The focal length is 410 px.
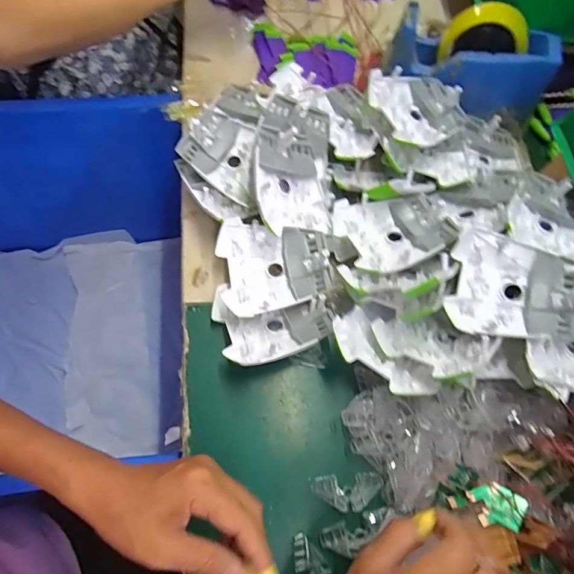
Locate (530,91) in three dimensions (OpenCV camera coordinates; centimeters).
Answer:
(29.3, -23.3, 49.9)

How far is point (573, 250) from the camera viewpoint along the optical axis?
1.307 ft

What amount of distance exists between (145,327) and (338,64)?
21.67 inches

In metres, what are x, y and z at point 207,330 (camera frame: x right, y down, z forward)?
(-0.080, 0.045, 0.405)

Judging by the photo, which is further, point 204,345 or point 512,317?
point 204,345

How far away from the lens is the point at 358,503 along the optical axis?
34.9cm

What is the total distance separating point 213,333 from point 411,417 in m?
0.204

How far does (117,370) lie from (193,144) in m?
0.485

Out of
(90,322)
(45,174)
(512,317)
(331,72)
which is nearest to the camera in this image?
(512,317)

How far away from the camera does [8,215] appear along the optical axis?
738 millimetres

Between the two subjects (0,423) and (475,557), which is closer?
(475,557)

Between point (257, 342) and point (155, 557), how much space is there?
0.189 m

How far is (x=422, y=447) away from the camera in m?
0.352

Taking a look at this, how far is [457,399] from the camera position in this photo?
1.172 ft

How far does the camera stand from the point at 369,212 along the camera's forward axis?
431 millimetres

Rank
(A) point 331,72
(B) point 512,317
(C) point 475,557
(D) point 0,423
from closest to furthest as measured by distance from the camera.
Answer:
(C) point 475,557, (D) point 0,423, (B) point 512,317, (A) point 331,72

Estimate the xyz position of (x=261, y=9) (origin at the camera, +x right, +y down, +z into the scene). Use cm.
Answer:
(-3.6, -39.5, 60.3)

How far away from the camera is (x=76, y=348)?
29.71 inches

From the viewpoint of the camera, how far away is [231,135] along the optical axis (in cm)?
46.7

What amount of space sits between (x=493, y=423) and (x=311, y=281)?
0.692ft

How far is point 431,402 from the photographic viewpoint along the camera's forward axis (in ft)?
1.190

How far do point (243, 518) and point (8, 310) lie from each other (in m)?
0.738

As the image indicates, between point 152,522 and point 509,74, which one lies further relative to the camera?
point 509,74
